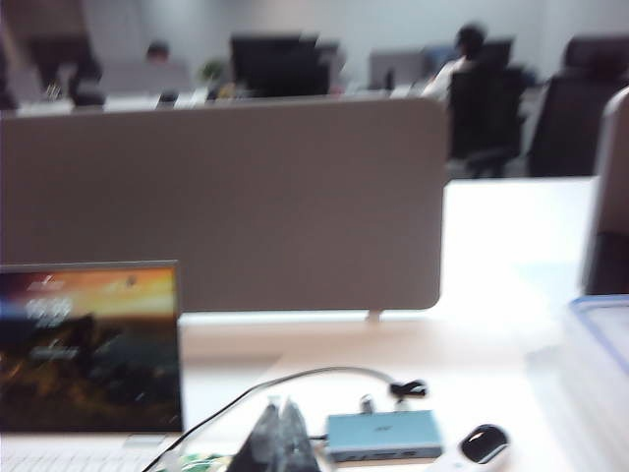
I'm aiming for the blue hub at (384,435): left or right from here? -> Hmm, right.
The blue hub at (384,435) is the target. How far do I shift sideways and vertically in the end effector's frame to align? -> Move the gripper 2.9in right and 13.7in down.
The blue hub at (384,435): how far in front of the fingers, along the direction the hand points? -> Something like 9.2in.
